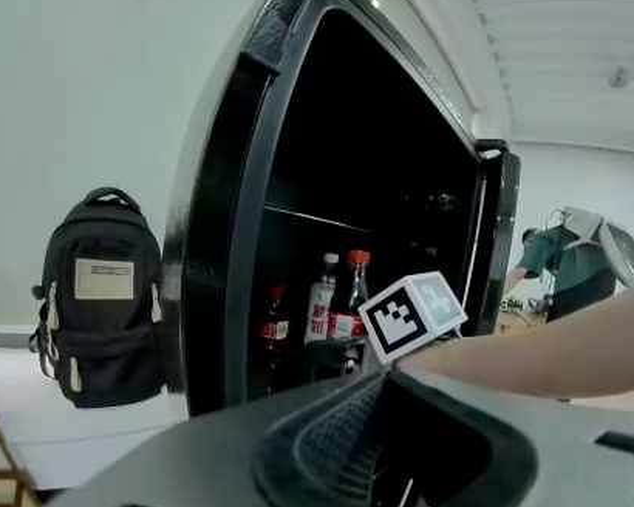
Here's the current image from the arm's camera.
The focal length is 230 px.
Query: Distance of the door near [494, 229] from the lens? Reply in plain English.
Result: About 292 mm from the camera.
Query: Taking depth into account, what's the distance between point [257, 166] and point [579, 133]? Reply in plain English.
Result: 4055 mm
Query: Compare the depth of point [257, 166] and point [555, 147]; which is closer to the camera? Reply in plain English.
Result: Point [257, 166] sits closer.
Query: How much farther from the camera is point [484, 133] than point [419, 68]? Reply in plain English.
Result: Just about 1836 mm.
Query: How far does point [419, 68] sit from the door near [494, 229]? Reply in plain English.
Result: That's roughly 260 mm.
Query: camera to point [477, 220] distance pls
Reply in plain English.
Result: Somewhere near 313 mm.
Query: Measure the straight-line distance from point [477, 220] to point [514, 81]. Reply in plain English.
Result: About 2936 mm.
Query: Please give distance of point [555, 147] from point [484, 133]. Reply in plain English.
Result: 1341 mm or so.
